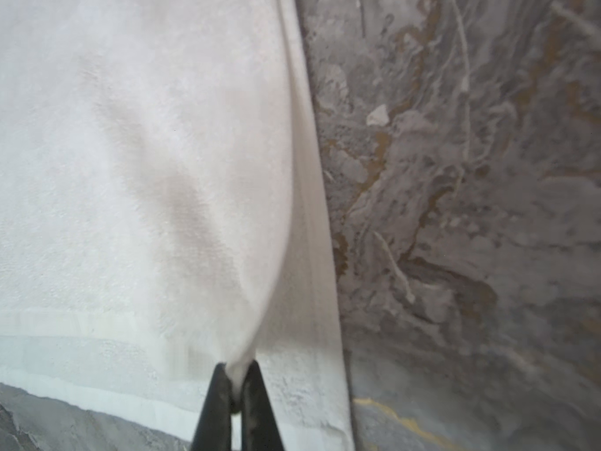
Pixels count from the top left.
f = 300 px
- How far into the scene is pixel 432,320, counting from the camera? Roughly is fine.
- 10 centimeters
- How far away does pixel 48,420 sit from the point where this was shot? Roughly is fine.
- 19 centimeters
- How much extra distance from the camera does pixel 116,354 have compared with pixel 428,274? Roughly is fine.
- 4 centimeters
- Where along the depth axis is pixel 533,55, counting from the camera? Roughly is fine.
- 9 centimeters
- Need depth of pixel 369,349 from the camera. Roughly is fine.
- 11 centimeters
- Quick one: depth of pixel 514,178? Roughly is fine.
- 9 centimeters
